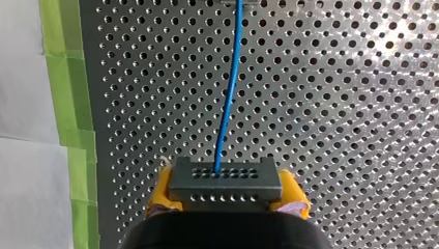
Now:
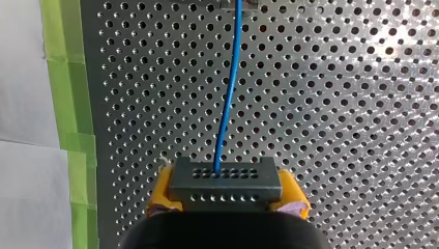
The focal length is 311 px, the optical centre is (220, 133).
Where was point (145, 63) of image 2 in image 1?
[144, 59]
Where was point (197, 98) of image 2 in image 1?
[196, 93]
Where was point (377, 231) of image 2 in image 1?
[378, 226]
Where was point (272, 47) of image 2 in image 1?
[272, 41]
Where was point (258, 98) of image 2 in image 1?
[258, 93]
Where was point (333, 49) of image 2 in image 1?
[333, 43]
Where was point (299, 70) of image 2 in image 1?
[299, 64]
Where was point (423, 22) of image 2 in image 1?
[424, 16]
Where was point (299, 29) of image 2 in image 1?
[299, 23]
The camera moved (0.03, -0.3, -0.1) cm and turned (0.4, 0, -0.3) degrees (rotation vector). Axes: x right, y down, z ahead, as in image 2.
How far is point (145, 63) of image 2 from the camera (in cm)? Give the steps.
Same point in image 1: (144, 59)
Lens distortion: small
With the camera's turn undone = (144, 59) rotated by (-0.4, 0, 0.3) degrees = (145, 61)
Parallax in y = 61 - 63 = -2 px, too small to triangulate
Depth ≈ 38.3 cm
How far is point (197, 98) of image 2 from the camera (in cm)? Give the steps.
Same point in image 1: (196, 93)
Lens distortion: small
With the camera's turn undone = (196, 93) rotated by (-0.4, 0, 0.3) degrees = (196, 95)
Parallax in y = 95 - 98 = -3 px, too small to triangulate
Depth ≈ 38.6 cm
